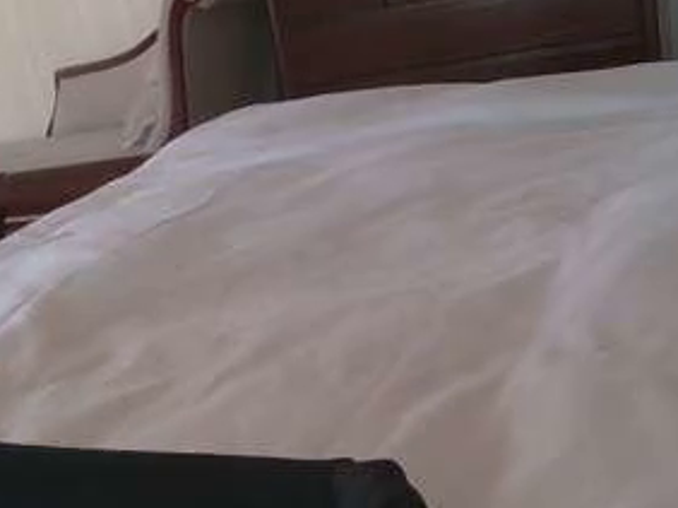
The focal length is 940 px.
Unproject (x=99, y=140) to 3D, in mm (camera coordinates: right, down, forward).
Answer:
(-862, -401, 3430)

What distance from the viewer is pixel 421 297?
1.836 ft

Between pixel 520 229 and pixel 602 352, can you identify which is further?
pixel 520 229

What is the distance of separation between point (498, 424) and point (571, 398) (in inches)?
1.34

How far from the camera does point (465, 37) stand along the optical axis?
2815mm

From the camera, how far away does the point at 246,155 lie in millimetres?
1124

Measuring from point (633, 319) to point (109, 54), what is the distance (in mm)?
3632

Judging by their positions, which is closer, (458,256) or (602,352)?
(602,352)

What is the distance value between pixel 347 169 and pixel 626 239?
0.388 metres

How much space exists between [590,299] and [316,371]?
0.483ft

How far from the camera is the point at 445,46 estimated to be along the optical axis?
9.339ft

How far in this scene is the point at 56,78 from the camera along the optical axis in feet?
12.708

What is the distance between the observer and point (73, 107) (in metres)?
3.795

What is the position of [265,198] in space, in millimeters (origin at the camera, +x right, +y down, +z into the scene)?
(-67, -49, 872)

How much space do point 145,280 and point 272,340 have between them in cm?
19.4

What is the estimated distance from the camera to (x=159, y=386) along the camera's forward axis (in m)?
0.514

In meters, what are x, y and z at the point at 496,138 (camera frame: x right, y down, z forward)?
(0.146, -0.105, 0.894)

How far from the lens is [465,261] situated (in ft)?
1.993

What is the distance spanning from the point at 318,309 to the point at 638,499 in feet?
0.909

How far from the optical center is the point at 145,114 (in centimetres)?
322.3
